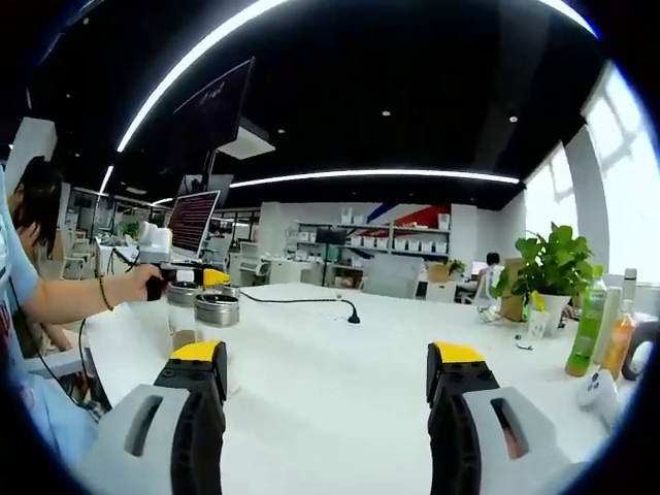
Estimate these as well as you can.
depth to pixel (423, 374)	0.30 m
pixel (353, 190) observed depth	5.40 m
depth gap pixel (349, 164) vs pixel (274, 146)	0.67 m
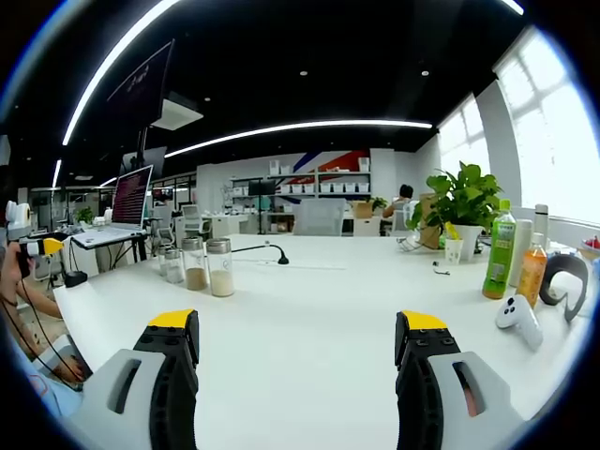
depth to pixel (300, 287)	0.46 m
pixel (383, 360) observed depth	0.19 m
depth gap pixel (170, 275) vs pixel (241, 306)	0.07 m
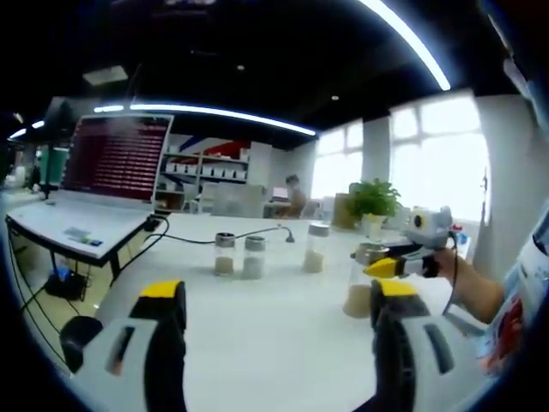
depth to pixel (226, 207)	1.68 m
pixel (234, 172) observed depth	5.12 m
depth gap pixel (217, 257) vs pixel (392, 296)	0.30 m
